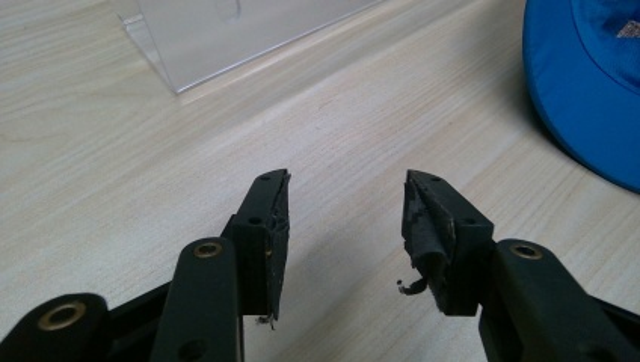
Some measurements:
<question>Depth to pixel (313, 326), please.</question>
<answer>Roughly 114 mm.</answer>
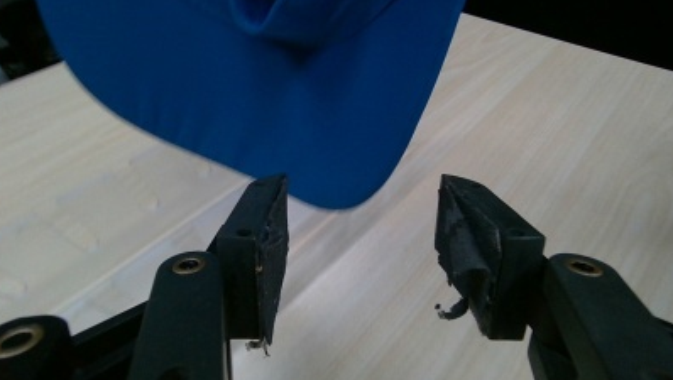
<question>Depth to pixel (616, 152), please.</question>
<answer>Roughly 289 mm.</answer>
